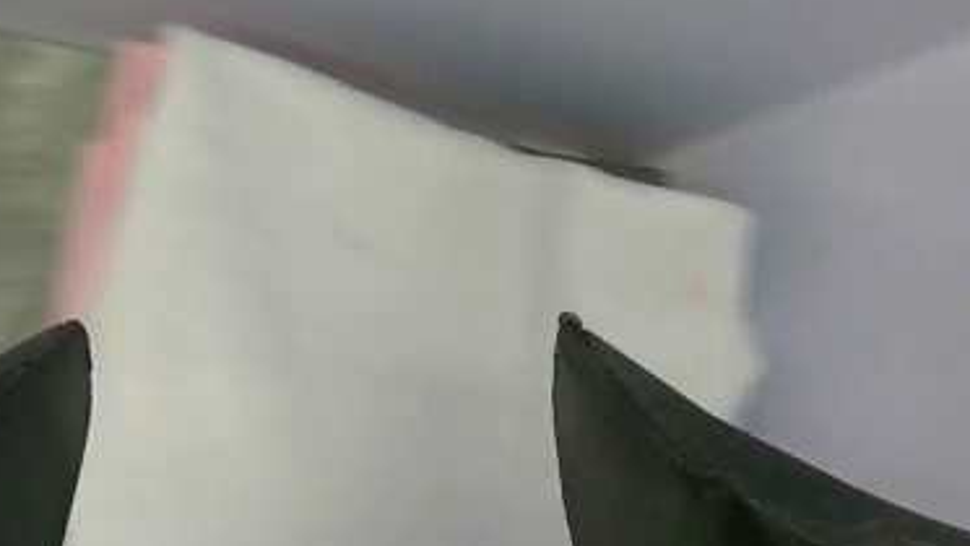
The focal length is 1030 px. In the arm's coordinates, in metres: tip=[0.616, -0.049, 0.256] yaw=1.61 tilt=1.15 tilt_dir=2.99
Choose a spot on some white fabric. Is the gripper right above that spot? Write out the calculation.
White fabric: at (318, 529)
Spot straight below the gripper: (130, 407)
Gap right in the picture ~ 0.058 m
Gap up in the picture ~ -0.035 m
Picture right, in the arm's axes = (cos(yaw), sin(yaw)) = (cos(1.61), sin(1.61)) = (-0.039, 0.999)
Picture up, in the arm's axes = (-sin(yaw), cos(yaw)) = (-0.999, -0.039)
Move = gap right * picture right + gap up * picture up = 0.058 * (-0.039, 0.999) + (-0.035) * (-0.999, -0.039) = (0.033, 0.059) m
Target = tip + move = (0.616, -0.049) + (0.033, 0.059) = (0.649, 0.010) m
Distance to move = sqrt(0.033**2 + 0.059**2) = 0.068 m
Lined up (within 0.02 m)? 0.068 >= 0.02, so no
